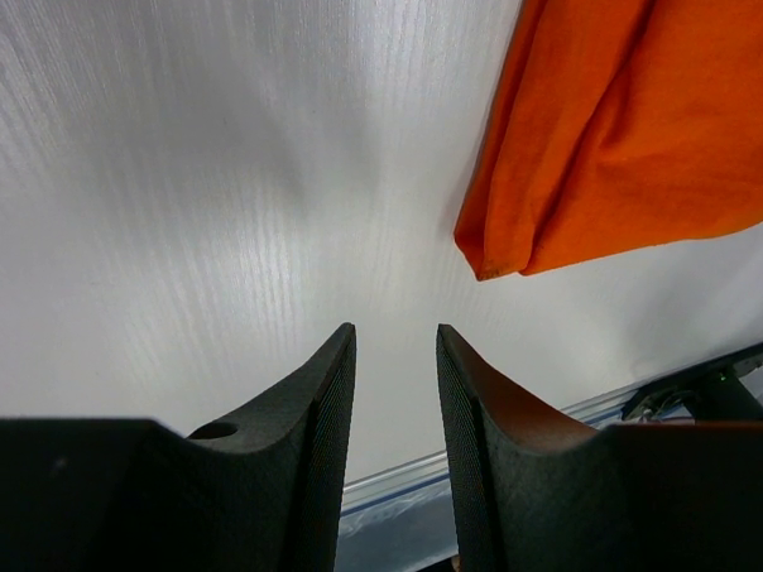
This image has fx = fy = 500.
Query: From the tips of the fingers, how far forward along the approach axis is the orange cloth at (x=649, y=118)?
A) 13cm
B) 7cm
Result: B
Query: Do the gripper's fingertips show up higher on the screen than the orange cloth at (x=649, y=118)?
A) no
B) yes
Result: A
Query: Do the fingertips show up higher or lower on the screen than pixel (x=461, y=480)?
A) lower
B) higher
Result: B
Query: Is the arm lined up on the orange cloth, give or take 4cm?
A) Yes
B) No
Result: B
